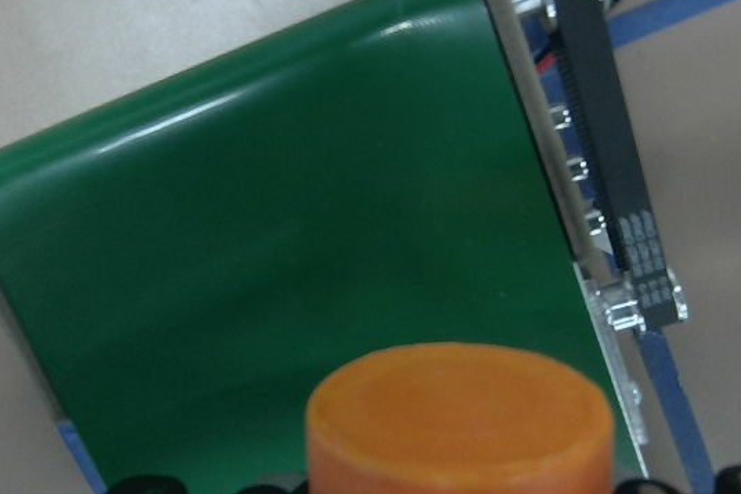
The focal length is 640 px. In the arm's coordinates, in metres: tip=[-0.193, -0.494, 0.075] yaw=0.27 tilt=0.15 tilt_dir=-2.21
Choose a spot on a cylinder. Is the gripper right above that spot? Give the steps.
Cylinder: at (451, 437)
Spot straight below the gripper: (434, 407)
Offset right in the image ≈ 0.005 m
Offset up in the image ≈ 0.027 m (measured in the arm's xy plane; from this camera angle, the point appears below the landing spot)
Image right, in the arm's axes = (cos(yaw), sin(yaw)) = (cos(0.27), sin(0.27)) = (0.964, 0.267)
Image up, in the arm's axes = (-sin(yaw), cos(yaw)) = (-0.267, 0.964)
Move = offset right * image right + offset up * image up = 0.005 * (0.964, 0.267) + 0.027 * (-0.267, 0.964) = (-0.002, 0.027) m
Target = tip + move = (-0.193, -0.494) + (-0.002, 0.027) = (-0.195, -0.467) m
Length of the move = sqrt((-0.002)^2 + 0.027^2) = 0.027 m
Lined up (within 0.02 m)? 0.027 >= 0.02, so no
